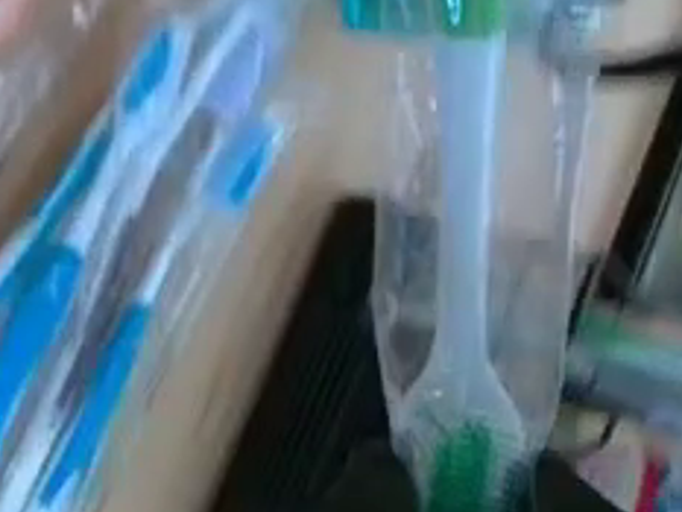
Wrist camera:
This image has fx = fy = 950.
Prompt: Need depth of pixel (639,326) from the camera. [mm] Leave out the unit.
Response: 286

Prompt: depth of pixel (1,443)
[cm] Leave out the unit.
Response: 23.9

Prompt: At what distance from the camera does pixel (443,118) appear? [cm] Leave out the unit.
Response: 8.4

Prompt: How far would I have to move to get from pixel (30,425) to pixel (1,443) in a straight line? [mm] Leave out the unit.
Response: 10

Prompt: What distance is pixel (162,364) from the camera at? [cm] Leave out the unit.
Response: 29.7

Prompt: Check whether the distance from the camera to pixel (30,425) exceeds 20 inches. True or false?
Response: false

